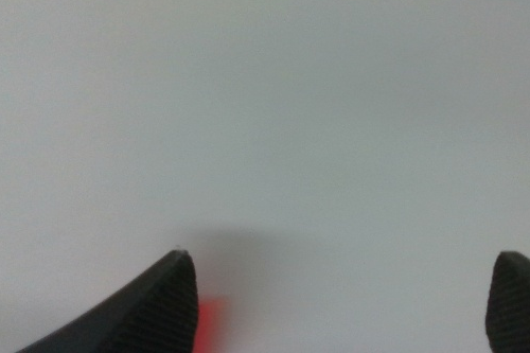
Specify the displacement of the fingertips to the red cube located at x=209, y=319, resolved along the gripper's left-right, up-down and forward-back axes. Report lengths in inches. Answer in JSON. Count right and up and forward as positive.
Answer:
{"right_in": -3.0, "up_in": -5.2, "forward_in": 6.3}
